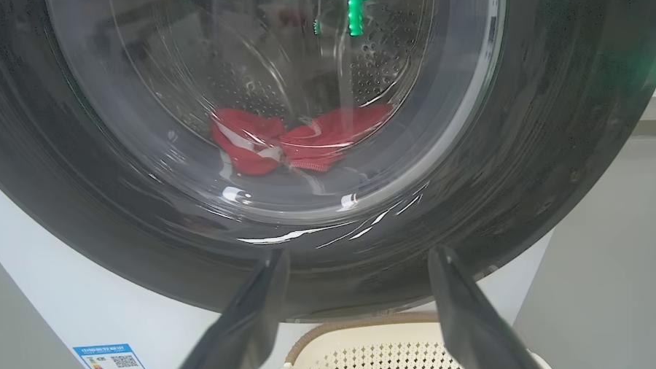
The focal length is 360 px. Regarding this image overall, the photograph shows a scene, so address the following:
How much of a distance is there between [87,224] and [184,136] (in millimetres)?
111

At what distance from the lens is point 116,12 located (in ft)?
0.92

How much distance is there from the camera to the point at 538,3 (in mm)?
227

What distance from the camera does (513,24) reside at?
0.24 meters

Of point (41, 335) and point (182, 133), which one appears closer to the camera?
point (182, 133)

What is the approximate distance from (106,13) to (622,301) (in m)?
0.84

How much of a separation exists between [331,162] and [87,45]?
220mm

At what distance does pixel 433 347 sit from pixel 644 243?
0.61 meters

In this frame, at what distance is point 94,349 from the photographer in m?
0.44

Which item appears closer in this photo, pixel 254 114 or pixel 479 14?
pixel 479 14

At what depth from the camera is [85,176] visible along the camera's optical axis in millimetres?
283

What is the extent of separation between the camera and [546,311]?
1.912ft

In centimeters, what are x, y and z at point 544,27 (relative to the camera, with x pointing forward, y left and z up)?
(23.0, -14.5, 10.6)

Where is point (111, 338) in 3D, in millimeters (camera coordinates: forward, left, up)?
(430, 258, -185)

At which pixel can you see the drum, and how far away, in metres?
(388, 55), 0.324 metres

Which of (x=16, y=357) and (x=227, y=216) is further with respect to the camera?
(x=16, y=357)

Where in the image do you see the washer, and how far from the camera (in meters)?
(59, 295), 0.380 meters

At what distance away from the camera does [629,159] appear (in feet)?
3.26

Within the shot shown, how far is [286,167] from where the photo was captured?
0.38 meters
